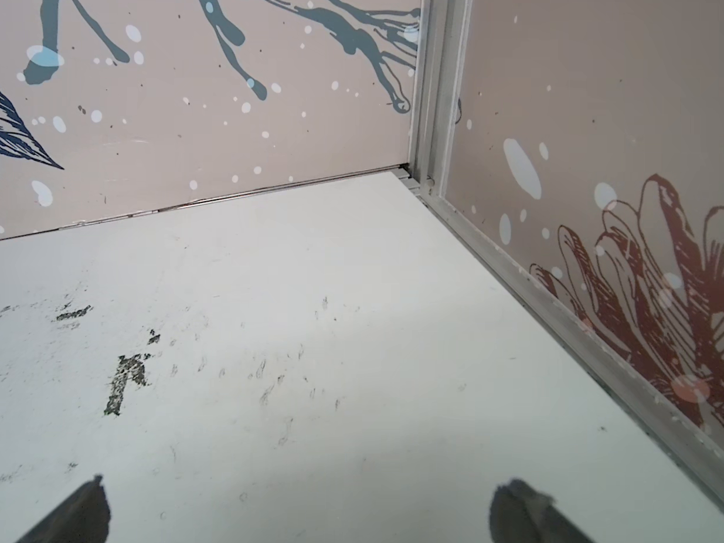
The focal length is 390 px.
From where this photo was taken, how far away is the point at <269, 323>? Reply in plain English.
Looking through the camera, the point at <269, 323> is about 287 mm away.
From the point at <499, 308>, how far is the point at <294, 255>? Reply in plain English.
Measured in 3D, the distance from the point at <499, 308> to the point at <294, 255> is 171 mm.
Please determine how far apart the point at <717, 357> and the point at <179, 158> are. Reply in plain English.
The vector from the point at <717, 357> to the point at <179, 158> has a length of 486 mm.
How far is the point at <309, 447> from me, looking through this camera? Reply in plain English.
Measured from the camera, the point at <309, 447> is 218 mm away.
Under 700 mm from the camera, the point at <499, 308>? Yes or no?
yes
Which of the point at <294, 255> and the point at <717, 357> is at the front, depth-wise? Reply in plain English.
Out of the point at <294, 255> and the point at <717, 357>, closest to the camera is the point at <717, 357>.
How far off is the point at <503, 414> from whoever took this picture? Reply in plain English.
The distance between the lens and the point at <503, 414> is 241 mm.
